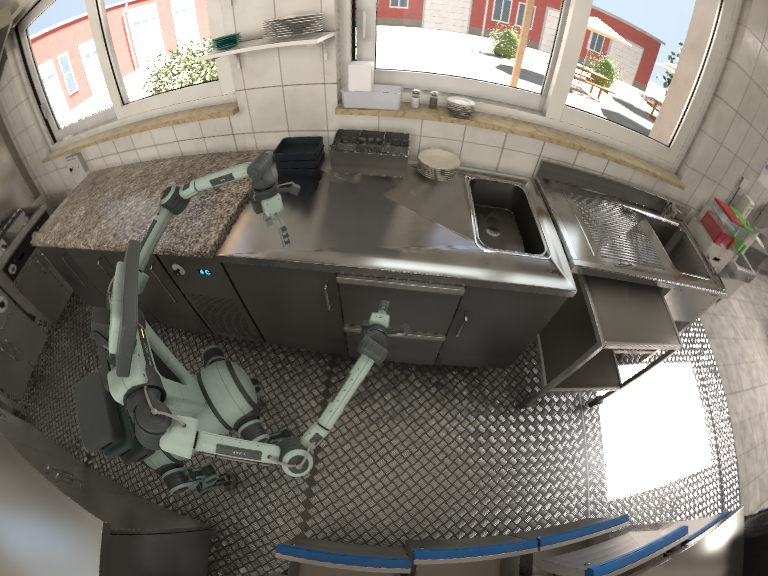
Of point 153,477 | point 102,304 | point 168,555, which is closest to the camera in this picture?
point 168,555

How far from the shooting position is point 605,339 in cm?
91.1

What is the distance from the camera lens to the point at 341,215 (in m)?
1.149

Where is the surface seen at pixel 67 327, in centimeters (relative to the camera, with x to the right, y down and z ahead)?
(-270.5, 33.8, 165.2)

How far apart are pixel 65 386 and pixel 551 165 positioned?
349.3 cm

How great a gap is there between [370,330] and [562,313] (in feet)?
4.105

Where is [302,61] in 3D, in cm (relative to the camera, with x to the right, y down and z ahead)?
(-35.3, -98.0, 106.5)

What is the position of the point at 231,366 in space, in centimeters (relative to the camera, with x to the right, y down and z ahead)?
(-54.9, 28.2, 100.2)

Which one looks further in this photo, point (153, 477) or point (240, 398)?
point (153, 477)

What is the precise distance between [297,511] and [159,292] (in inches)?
50.74

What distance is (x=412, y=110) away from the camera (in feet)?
3.938

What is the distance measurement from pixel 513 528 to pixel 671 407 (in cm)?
150.5

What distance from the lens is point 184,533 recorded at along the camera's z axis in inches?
30.22

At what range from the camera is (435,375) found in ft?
5.446

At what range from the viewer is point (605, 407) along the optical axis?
150.3cm

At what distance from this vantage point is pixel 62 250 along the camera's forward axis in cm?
111.3

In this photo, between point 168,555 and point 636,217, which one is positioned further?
point 636,217

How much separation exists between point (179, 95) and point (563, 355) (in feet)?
8.145

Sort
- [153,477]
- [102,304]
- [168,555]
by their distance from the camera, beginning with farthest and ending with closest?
[102,304] → [153,477] → [168,555]

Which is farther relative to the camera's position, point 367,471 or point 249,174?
point 367,471

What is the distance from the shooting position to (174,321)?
155.5 cm

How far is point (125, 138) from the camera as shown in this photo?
1323mm

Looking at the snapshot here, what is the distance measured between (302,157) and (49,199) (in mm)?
3021
